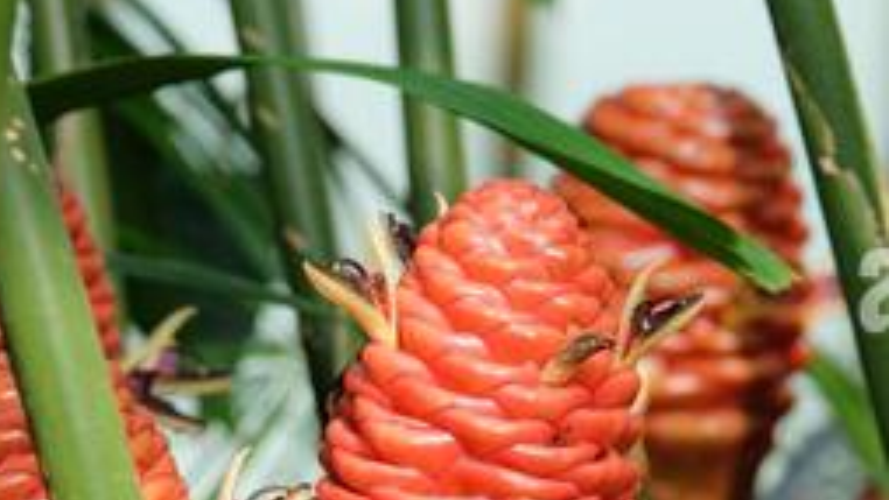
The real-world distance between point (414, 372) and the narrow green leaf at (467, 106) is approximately 7.0 centimeters.
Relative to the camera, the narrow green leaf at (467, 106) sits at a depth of 104.7 centimeters.
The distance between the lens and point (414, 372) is 100.9 centimeters.
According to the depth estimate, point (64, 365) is 90.5 centimeters from the camera.
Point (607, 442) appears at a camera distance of 101.1 centimeters.
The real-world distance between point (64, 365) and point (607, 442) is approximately 14.6 centimeters.
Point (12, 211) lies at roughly 92.0 centimeters from the camera.
